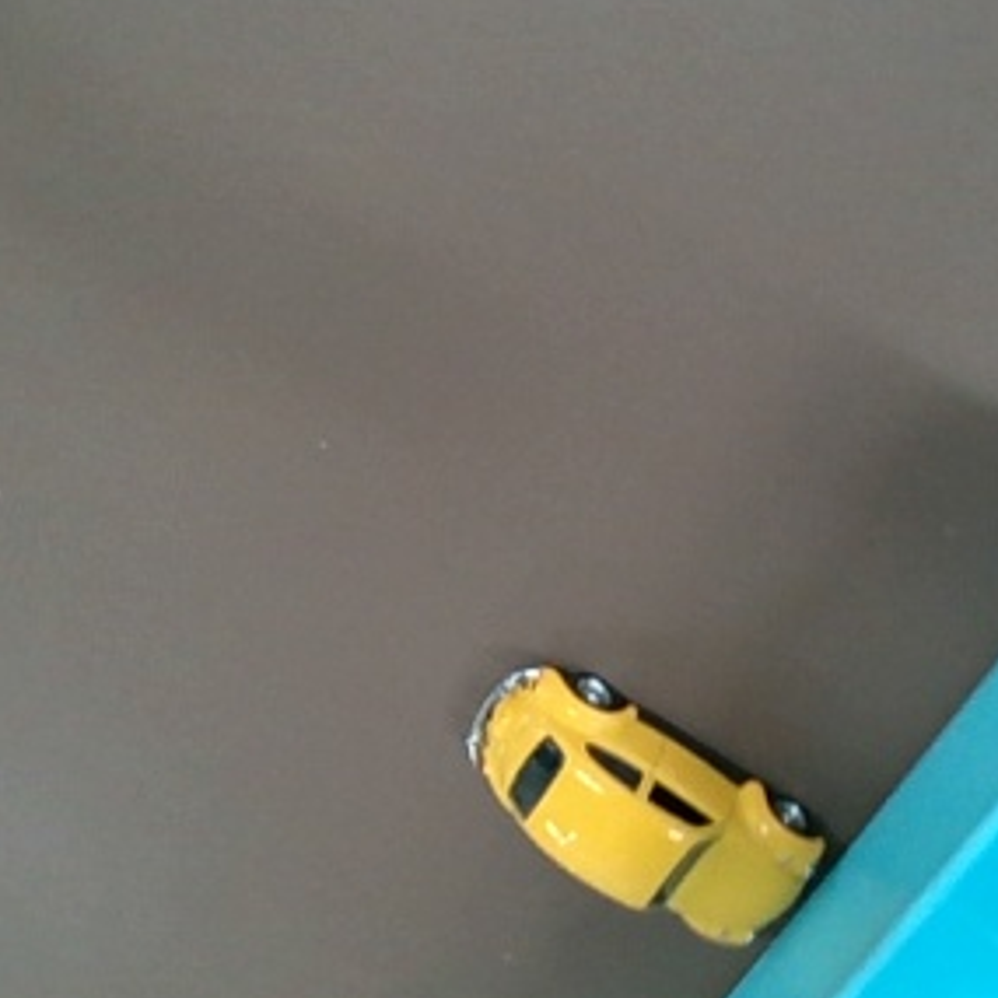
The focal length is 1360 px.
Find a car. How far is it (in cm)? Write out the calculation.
Position in the image: (621, 796)
Edges: (480, 708), (790, 905)
Size in pixels = sqrt((790 - 480)^2 + (905 - 708)^2) = 367 px
Physical size: about 11.0 cm
Distance = focal length * physical size / size in pixels = 1360 * 11.0 / 367 = 40.8 cm
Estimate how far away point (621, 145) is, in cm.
34.8
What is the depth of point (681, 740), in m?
0.41
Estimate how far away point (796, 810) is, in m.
0.41
